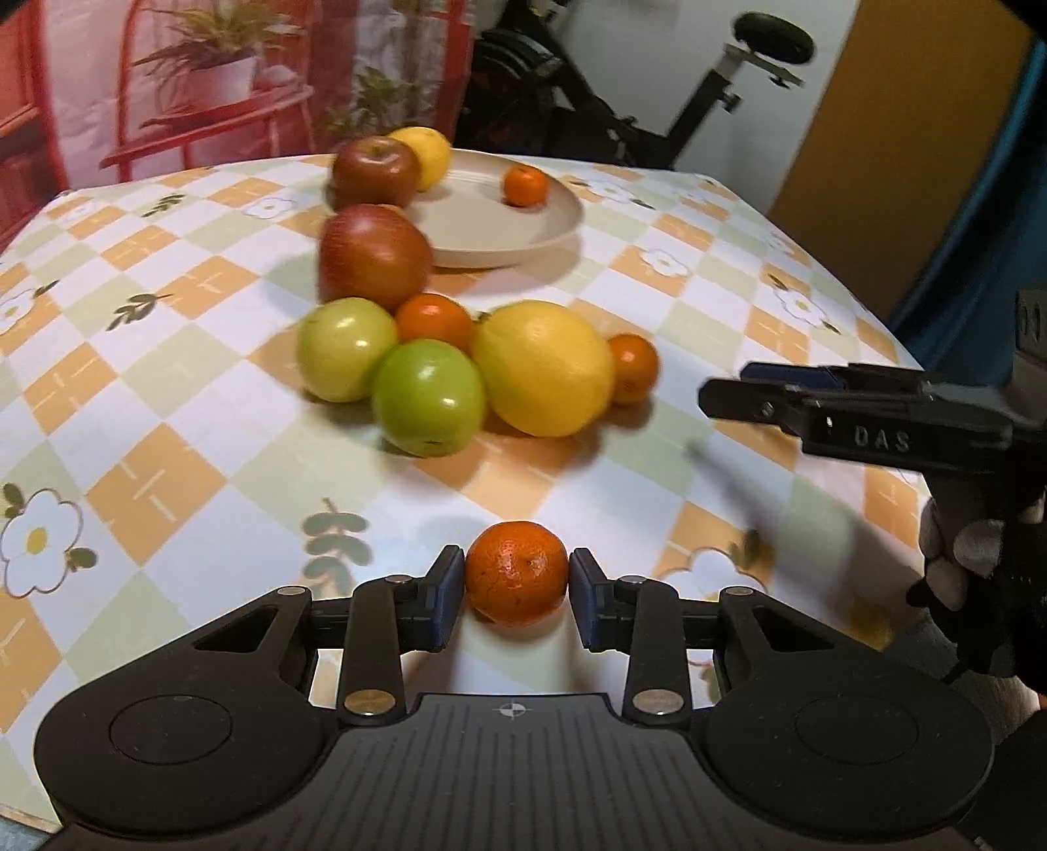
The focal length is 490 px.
(1) what is distance between the red apple seen at <373, 256> and the large lemon seen at <544, 377>
Solution: 98 millimeters
(2) check: width of the large lemon seen at <544, 377> < 26 millimeters? Write 1 for yes and 0 for no.
Solution: 0
(3) Range to the small mandarin seen at <517, 571>?
Solution: 140 millimeters
(4) Estimate, in the real 3D scene, the distance from the small mandarin seen at <517, 571> to the beige plate seen at <498, 226>.
Solution: 285 millimeters
(5) which is deeper the red apple seen at <373, 256> or the beige plate seen at <498, 226>
Solution: the beige plate
